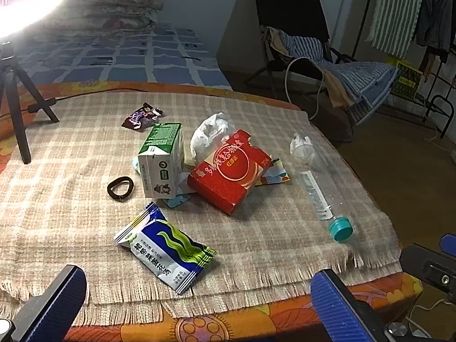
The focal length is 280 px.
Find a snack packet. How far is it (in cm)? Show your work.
Pixel: (176, 259)
Endpoints: (132, 220), (198, 274)
Span in pixels = sqrt((198 - 132)^2 + (274 - 220)^2) = 85 px
Real span: about 10.1 cm
Depth = focal length * real span / span in pixels = 280 * 10.1 / 85 = 33.3 cm
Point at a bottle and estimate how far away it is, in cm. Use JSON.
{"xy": [312, 176], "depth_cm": 47.6}
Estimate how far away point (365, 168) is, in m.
1.196
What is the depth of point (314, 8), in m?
1.486
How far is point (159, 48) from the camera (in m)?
1.126
